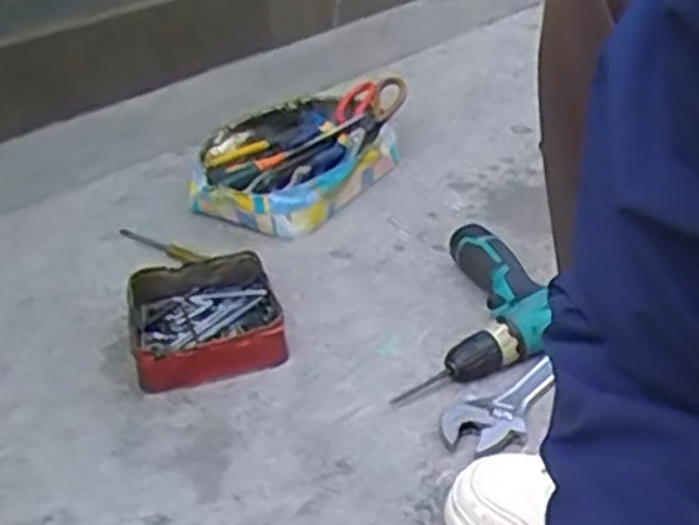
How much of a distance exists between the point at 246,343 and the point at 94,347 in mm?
183

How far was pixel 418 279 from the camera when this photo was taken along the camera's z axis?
991mm

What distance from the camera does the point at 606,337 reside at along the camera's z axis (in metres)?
0.370

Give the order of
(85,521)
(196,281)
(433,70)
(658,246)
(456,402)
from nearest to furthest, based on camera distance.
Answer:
1. (658,246)
2. (85,521)
3. (456,402)
4. (196,281)
5. (433,70)

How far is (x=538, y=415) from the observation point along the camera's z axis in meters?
0.803

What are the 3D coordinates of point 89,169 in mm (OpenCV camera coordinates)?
(-395, -141, 1316)

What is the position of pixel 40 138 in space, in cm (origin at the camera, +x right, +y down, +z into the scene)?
(-53.9, -21.6, 151.2)

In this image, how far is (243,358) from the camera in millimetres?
858

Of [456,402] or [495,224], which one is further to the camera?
[495,224]

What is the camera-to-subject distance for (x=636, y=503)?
0.328m

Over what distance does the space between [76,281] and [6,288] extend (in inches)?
3.38

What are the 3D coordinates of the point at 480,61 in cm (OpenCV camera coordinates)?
(23.0, -35.2, 150.9)

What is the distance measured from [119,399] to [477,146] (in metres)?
0.643

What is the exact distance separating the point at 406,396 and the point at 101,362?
32.1cm

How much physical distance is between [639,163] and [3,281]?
2.998 ft

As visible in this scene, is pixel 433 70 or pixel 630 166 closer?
pixel 630 166

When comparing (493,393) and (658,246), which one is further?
(493,393)

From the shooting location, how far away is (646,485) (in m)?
0.328

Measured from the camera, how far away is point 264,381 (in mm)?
860

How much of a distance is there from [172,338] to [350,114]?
44.8 cm

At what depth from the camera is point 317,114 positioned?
125.3 cm

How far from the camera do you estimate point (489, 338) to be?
848mm

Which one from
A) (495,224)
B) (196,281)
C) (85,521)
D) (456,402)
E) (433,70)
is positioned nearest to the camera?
(85,521)
